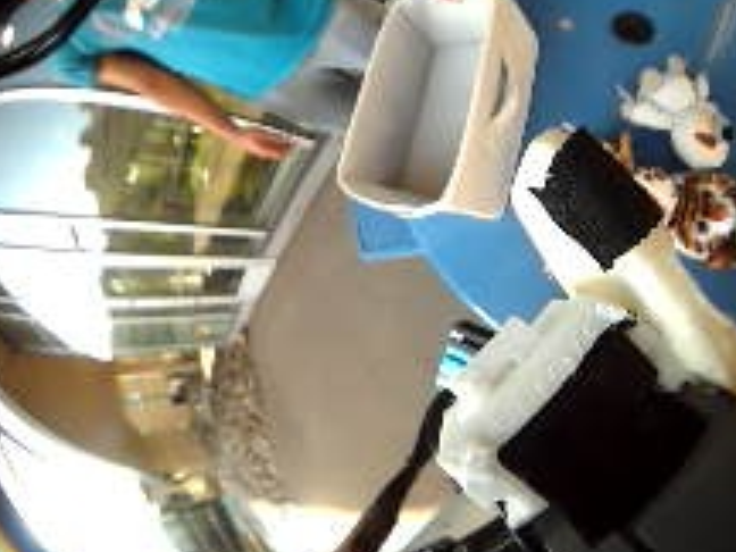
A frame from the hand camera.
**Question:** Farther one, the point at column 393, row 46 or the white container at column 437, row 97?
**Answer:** The white container at column 437, row 97

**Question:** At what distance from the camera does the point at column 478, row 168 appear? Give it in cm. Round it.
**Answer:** Roughly 26cm

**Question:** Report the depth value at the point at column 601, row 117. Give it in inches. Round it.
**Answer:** Roughly 9in

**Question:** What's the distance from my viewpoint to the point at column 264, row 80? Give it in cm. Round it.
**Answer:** Roughly 48cm

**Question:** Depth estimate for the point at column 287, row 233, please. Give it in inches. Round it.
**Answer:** Roughly 102in

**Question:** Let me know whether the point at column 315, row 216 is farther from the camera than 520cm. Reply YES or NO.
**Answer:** NO

